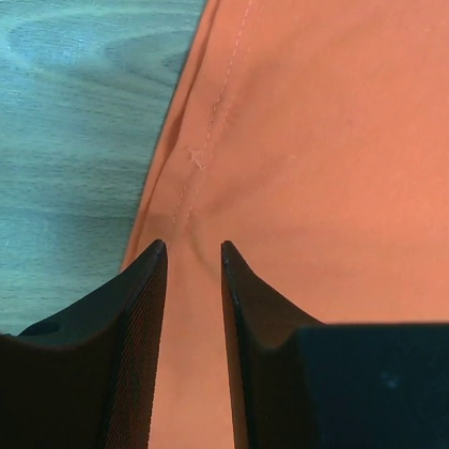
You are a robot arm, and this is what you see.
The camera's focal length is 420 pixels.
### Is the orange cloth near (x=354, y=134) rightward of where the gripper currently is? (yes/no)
yes

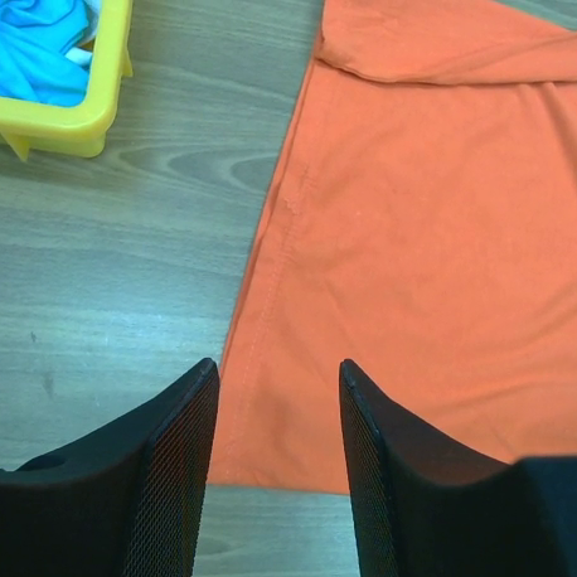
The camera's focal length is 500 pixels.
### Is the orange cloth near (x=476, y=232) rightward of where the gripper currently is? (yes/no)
yes

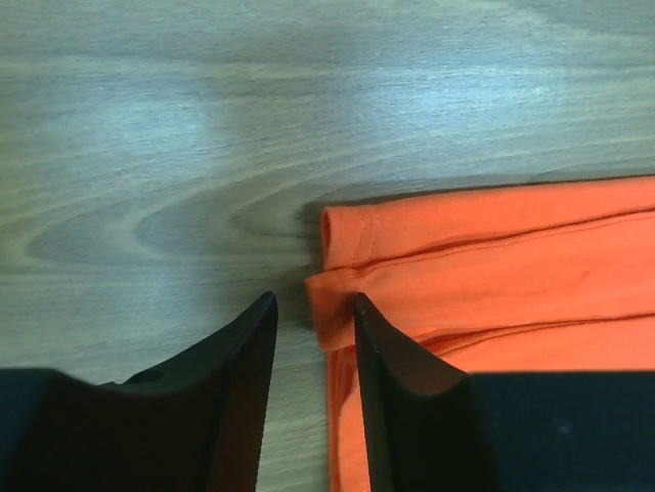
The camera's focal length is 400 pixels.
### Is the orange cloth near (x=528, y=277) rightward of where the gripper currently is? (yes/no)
yes

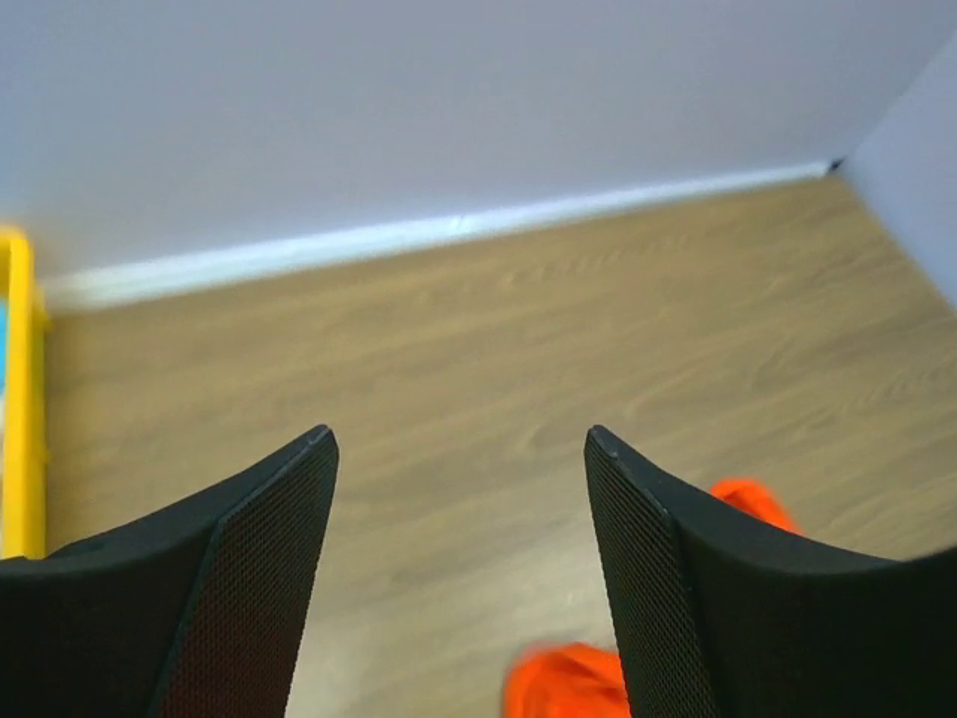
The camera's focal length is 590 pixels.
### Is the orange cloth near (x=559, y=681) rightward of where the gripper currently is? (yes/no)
yes

